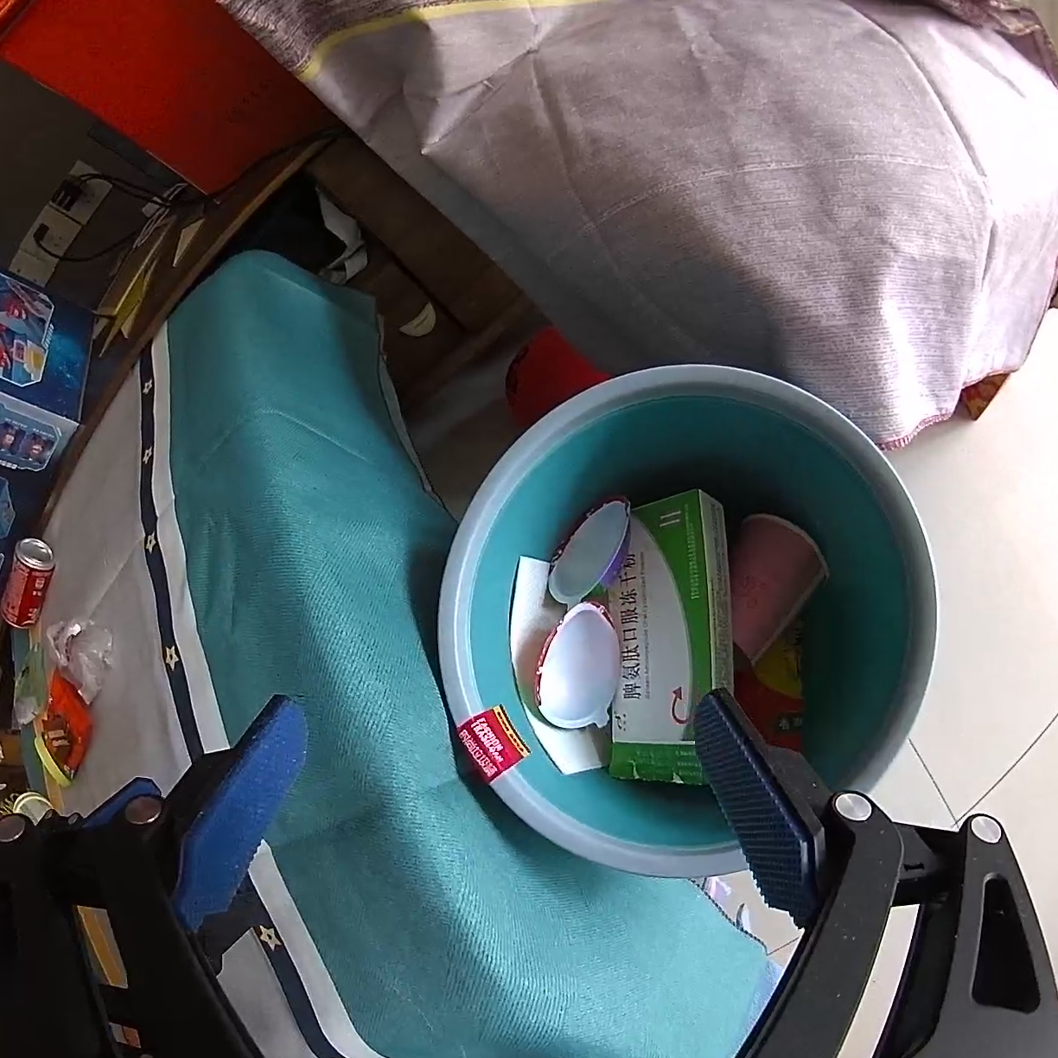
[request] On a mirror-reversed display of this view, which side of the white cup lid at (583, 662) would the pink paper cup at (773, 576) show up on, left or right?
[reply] left
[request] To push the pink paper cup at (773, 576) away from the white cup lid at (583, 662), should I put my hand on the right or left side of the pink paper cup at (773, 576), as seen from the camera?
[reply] left
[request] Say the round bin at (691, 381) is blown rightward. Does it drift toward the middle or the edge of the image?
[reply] the edge
